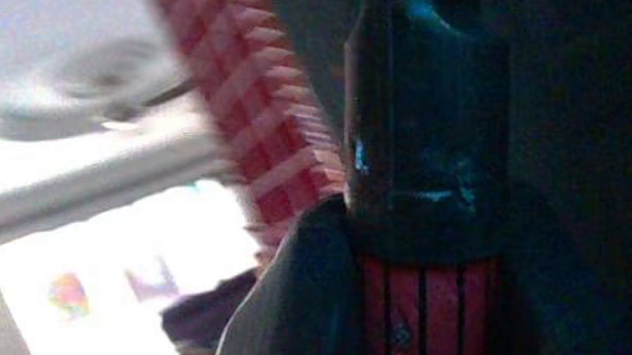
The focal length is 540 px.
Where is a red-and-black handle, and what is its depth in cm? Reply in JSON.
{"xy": [428, 75], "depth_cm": 6.2}
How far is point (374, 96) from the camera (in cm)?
6.5
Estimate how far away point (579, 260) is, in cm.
6.5
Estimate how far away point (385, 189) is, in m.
0.066
